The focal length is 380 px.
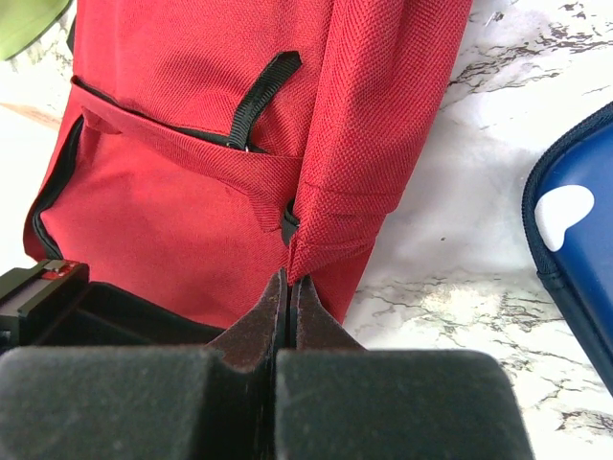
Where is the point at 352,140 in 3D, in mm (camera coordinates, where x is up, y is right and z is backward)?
(29, 14, -120)

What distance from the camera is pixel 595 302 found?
0.425 ft

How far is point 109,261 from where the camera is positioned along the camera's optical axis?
9.72 inches

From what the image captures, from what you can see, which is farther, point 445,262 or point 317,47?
point 445,262

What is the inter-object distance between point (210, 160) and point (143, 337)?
83 mm

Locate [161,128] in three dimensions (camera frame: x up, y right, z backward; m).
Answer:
(0.050, -0.072, -0.181)

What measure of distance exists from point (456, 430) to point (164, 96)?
7.52 inches

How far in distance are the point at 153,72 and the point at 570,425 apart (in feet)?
0.853

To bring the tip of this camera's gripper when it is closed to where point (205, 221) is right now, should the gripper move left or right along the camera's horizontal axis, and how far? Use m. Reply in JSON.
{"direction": "left", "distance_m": 0.054}

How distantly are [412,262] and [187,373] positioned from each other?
0.625 feet

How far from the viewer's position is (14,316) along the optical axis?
130 mm

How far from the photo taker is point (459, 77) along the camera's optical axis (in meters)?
0.183

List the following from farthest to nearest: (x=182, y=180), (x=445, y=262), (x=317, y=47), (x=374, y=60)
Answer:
(x=182, y=180) > (x=445, y=262) > (x=317, y=47) > (x=374, y=60)

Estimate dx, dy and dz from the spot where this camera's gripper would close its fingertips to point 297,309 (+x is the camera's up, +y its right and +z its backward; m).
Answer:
(-0.002, 0.003, 0.044)

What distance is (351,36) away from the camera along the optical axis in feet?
0.373

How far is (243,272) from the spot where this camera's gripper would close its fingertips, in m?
0.063

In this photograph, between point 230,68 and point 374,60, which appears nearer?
point 374,60

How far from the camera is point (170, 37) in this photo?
17.5cm

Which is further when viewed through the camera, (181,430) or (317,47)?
(317,47)

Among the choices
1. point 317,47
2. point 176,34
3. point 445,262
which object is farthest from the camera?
point 445,262

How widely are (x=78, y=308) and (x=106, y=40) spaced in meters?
0.148

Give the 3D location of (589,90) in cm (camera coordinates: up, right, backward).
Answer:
(5.9, 11.6, -15.4)

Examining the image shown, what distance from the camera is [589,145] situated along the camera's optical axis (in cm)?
12.8

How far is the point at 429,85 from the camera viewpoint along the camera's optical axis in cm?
12.3

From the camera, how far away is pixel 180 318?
0.182 m

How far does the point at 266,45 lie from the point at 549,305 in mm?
172

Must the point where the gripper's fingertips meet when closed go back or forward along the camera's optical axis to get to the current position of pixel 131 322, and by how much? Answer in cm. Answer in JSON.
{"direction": "forward", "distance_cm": 2.4}
